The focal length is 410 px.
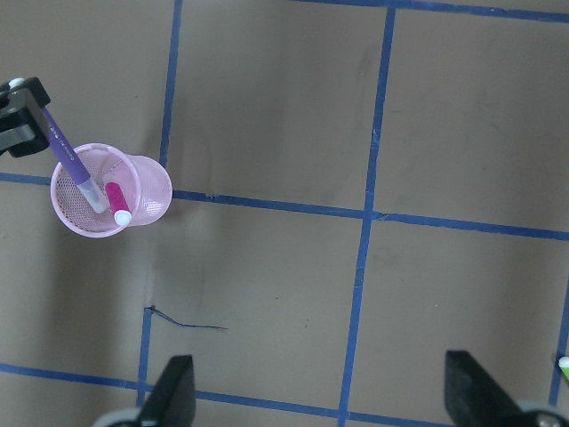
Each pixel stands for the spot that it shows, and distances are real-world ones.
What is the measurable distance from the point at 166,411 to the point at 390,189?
40.1 cm

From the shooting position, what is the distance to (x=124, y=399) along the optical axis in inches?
20.01

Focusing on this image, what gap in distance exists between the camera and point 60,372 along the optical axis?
512 millimetres

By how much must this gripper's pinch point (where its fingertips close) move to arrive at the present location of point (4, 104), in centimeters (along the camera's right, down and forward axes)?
(-18.8, -12.6, 9.8)

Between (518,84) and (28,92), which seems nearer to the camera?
(28,92)

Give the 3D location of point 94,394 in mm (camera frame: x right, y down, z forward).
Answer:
(-237, 224, 510)

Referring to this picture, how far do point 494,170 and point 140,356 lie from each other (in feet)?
1.55

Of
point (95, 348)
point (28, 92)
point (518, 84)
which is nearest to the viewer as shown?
point (28, 92)

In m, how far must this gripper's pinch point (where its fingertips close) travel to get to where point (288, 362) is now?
0.35

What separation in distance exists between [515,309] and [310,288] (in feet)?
0.77

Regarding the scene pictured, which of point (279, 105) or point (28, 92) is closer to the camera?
point (28, 92)

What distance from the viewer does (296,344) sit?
0.49m

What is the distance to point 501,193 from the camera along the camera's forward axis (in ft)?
1.54

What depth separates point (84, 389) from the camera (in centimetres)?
51.1

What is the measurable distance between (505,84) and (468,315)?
0.871ft

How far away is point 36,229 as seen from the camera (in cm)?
50.4

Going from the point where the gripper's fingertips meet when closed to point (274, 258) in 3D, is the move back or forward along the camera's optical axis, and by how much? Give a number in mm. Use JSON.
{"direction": "forward", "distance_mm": 328}

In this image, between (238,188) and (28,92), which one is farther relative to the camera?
(238,188)

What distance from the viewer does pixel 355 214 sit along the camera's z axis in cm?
48.0

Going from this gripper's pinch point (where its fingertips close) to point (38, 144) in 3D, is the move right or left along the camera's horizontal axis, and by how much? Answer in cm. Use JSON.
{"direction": "left", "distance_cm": 16.3}

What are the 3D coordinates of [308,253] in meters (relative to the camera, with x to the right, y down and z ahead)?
(0.025, 0.046, 0.485)

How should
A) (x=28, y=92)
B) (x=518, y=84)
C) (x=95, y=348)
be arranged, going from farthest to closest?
(x=95, y=348), (x=518, y=84), (x=28, y=92)

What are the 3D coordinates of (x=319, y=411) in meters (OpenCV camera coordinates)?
(0.040, 0.236, 0.494)

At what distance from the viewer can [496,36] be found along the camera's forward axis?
460mm

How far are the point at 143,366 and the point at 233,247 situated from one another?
0.18m

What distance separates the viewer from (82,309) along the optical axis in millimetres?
506

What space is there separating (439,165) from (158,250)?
0.34 m
